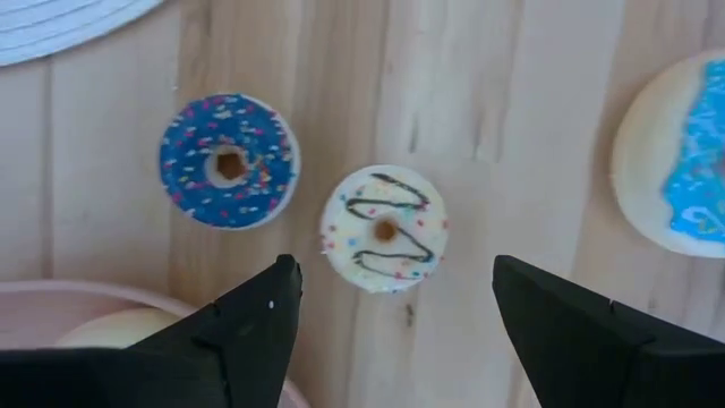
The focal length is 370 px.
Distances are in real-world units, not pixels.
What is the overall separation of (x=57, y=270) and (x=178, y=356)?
13.6 centimetres

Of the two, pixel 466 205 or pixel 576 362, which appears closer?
pixel 576 362

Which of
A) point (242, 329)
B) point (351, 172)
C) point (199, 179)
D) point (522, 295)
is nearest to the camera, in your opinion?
point (242, 329)

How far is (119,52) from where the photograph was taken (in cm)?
13.6

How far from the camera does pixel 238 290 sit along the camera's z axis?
0.269 ft

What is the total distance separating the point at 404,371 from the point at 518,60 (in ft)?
0.461

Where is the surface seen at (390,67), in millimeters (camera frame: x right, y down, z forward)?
(10, -55, 146)

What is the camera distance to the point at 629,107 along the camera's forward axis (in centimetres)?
15.7

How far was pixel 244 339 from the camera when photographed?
6.7 centimetres

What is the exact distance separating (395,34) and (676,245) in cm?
13.9

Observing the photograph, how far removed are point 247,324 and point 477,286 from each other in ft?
0.385

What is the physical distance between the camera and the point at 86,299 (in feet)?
0.416

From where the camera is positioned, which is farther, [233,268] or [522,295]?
[233,268]

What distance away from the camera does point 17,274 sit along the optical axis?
143 millimetres

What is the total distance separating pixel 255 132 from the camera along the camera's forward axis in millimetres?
129

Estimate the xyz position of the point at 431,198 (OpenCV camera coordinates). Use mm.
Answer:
(25, -3, 139)

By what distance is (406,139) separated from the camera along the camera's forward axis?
0.150m

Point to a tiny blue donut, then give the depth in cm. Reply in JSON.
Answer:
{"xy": [228, 161], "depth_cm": 12.9}
